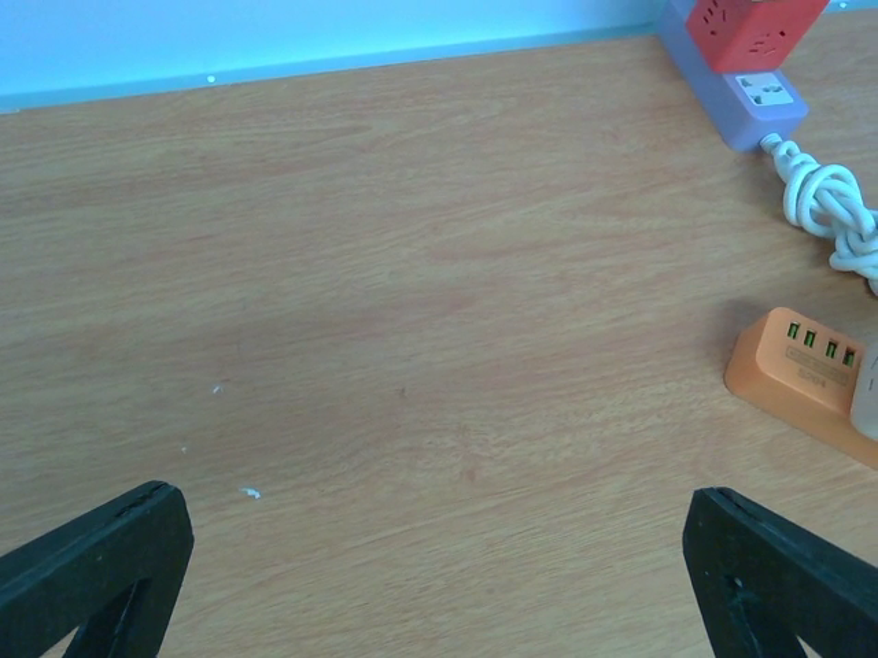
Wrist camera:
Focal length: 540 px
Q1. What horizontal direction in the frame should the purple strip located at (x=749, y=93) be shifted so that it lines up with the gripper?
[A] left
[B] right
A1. A

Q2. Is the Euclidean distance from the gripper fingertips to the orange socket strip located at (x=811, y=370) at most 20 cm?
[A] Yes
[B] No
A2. B

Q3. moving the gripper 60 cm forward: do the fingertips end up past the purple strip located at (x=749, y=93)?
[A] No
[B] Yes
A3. B

